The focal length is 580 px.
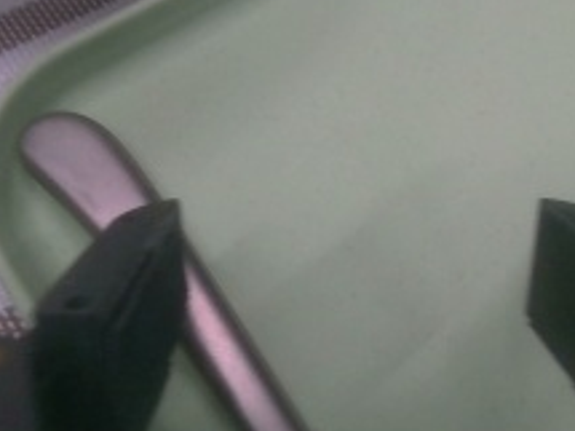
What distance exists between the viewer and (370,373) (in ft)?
0.39

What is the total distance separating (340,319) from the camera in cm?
12.2

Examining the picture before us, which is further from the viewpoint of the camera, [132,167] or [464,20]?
[464,20]

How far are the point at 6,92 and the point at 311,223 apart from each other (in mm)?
70

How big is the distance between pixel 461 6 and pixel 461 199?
56 mm

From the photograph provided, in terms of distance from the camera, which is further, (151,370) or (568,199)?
(568,199)

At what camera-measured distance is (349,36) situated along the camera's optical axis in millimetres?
146

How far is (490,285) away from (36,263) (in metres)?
0.10

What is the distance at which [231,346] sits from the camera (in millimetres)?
117

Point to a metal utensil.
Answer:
[135, 199]

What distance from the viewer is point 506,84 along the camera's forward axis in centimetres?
14.5

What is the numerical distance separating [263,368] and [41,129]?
0.07 m

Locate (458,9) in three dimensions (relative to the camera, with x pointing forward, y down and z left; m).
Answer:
(0.152, -0.055, -0.046)

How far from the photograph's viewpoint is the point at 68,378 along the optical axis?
2.53 inches

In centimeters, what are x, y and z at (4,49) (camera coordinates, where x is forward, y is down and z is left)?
(14.2, -4.1, 6.9)

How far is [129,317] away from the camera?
69mm

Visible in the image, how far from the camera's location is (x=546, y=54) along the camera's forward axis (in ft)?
0.49

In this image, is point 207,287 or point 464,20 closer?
point 207,287
